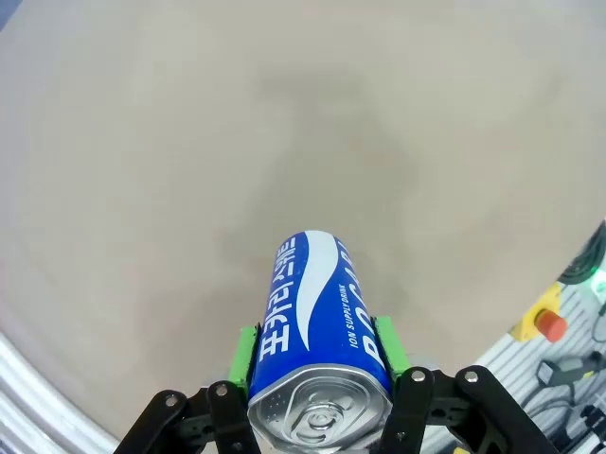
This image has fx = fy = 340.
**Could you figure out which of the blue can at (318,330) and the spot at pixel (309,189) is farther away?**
Probably the spot at pixel (309,189).

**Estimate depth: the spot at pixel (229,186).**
I'd say 10.0 in.

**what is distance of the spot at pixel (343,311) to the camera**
4.6 in from the camera.

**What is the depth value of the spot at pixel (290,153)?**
Somewhere near 9.9 in.

